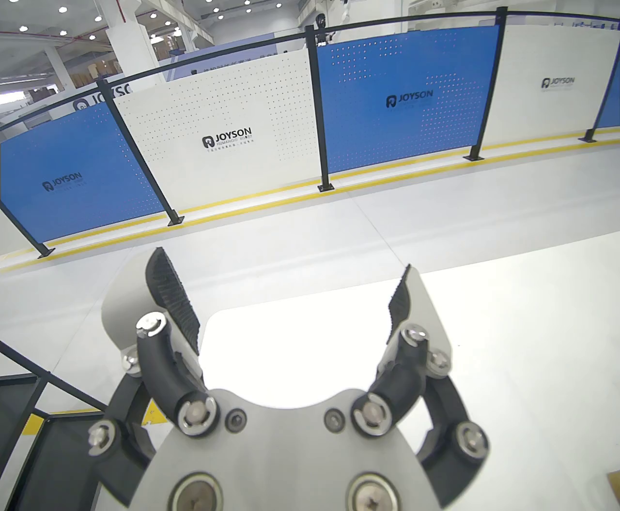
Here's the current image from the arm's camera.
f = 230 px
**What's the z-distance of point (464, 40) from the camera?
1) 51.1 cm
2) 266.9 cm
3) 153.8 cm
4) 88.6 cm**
3)

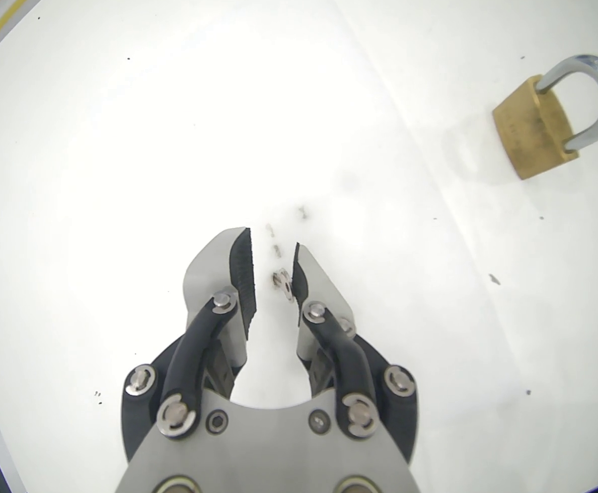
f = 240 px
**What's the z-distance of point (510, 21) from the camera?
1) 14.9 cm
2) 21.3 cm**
1)

